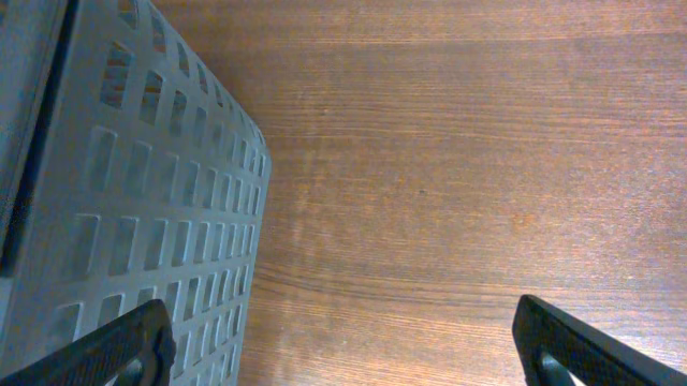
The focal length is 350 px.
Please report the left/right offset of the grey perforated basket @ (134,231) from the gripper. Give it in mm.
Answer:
Left: 102 millimetres
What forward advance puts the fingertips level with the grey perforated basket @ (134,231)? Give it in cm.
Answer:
7 centimetres
